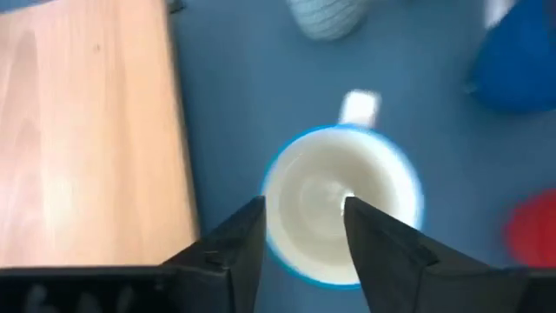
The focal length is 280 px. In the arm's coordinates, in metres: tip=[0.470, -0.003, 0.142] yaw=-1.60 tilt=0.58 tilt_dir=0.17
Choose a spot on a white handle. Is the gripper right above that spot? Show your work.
White handle: at (361, 100)
Going straight down, the gripper lands at: (313, 215)
Offset right in the picture: about 0.046 m
Offset up in the picture: about 0.101 m
Picture right, in the arm's axes = (cos(yaw), sin(yaw)) = (cos(-1.60), sin(-1.60)) = (-0.029, -1.000)
Picture up, in the arm's axes = (-sin(yaw), cos(yaw)) = (1.000, -0.029)
Move = offset right * picture right + offset up * picture up = 0.046 * (-0.029, -1.000) + 0.101 * (1.000, -0.029) = (0.100, -0.049) m
Goal = tip + move = (0.470, -0.003) + (0.100, -0.049) = (0.570, -0.052) m
Length of the move = sqrt(0.100^2 + (-0.049)^2) = 0.111 m
Lined up (within 0.02 m)? 0.111 >= 0.02, so no
